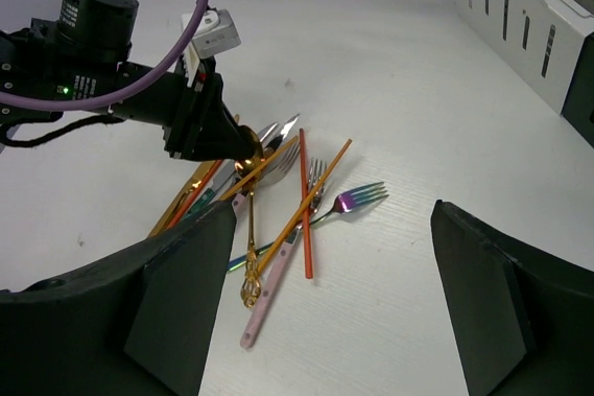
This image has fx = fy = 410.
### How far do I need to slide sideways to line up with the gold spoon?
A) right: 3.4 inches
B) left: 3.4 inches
B

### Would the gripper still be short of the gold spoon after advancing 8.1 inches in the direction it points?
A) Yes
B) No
B

